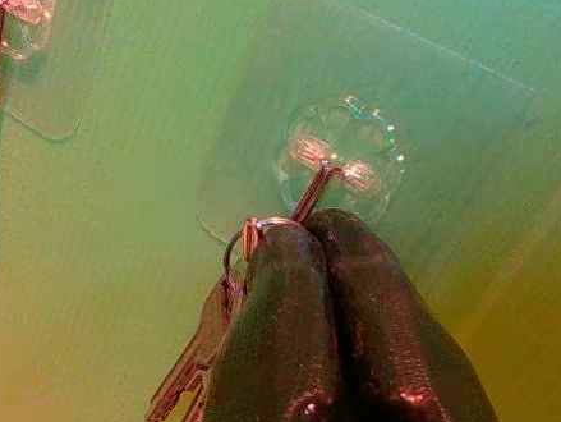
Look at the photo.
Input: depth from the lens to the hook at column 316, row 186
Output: Roughly 114 mm.
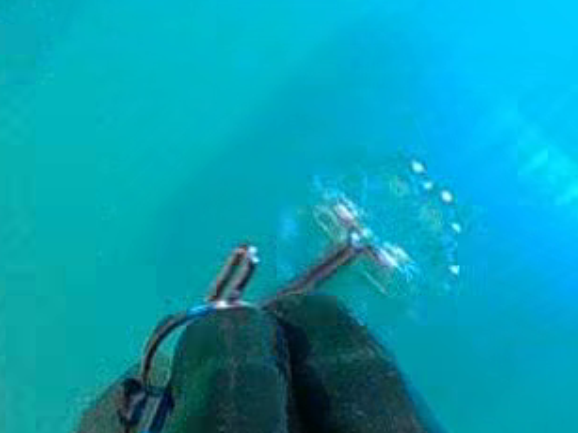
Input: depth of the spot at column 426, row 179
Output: Roughly 123 mm.
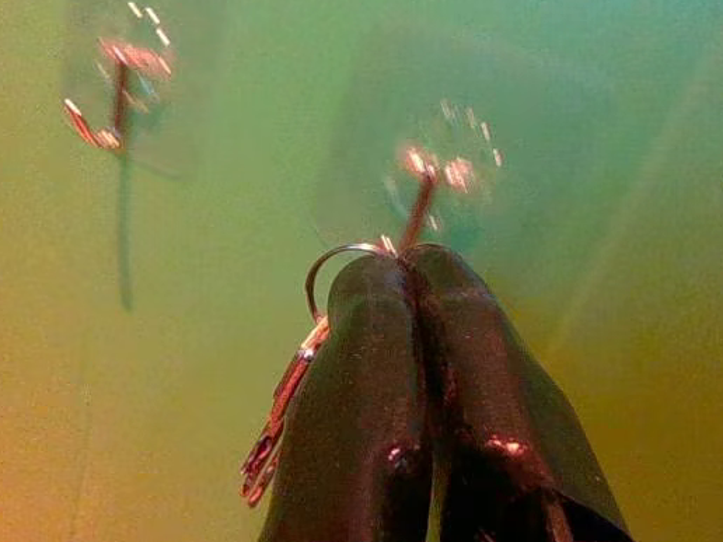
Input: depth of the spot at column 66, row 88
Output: Roughly 173 mm.
